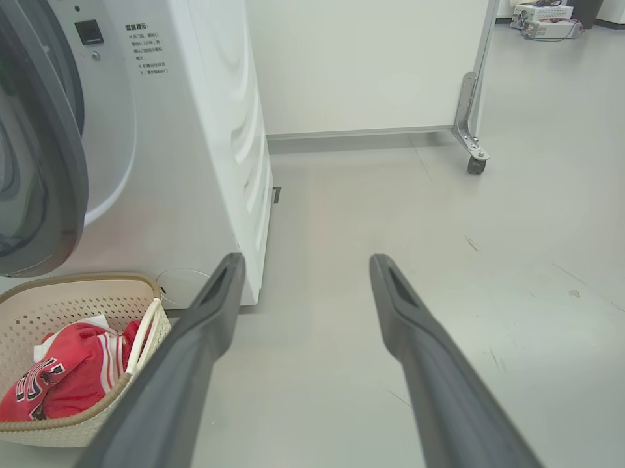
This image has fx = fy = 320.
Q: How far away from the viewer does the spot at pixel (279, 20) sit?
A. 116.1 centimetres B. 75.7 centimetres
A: B
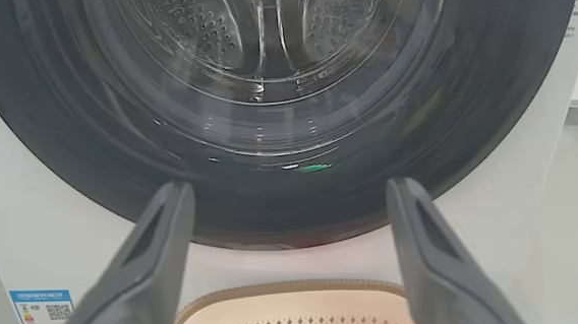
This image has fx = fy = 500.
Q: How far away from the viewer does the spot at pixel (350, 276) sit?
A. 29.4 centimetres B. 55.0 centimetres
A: B
